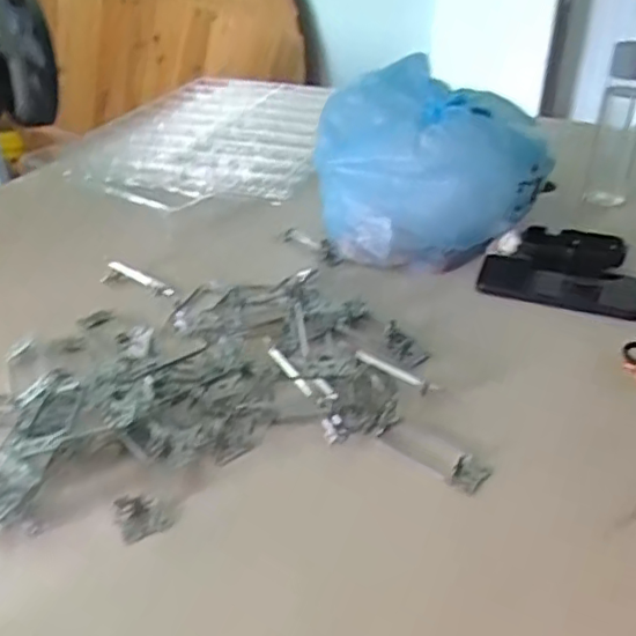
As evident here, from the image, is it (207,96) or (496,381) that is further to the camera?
(207,96)

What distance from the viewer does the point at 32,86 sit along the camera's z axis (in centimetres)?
156.1

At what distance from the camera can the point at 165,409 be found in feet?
1.80

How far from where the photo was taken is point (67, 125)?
2.29 meters

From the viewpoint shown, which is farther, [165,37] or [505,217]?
[165,37]

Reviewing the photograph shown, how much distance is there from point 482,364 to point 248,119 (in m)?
0.56

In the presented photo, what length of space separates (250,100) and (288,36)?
46.33 inches

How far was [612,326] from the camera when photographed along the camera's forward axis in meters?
0.66

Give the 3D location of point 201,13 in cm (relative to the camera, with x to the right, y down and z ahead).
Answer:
(-35.7, -93.7, 206.4)

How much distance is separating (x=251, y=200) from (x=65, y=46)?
169.6 centimetres

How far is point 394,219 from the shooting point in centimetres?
73.7

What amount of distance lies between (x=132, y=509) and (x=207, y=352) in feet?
0.57

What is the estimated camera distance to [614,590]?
441 millimetres

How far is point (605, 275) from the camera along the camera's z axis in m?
0.73

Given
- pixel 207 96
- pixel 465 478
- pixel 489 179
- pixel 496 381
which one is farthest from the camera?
pixel 207 96

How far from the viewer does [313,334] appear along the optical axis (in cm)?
63.8

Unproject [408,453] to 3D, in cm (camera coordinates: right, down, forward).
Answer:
(7.0, 10.5, 51.9)

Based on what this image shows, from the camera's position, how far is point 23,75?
5.043ft

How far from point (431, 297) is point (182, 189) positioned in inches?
14.15

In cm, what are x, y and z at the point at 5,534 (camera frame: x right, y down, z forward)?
(-20.8, 14.4, 44.7)

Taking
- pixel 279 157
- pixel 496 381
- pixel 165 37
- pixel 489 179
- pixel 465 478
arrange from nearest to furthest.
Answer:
1. pixel 465 478
2. pixel 496 381
3. pixel 489 179
4. pixel 279 157
5. pixel 165 37

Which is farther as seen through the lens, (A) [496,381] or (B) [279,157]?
(B) [279,157]

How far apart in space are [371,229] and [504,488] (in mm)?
345
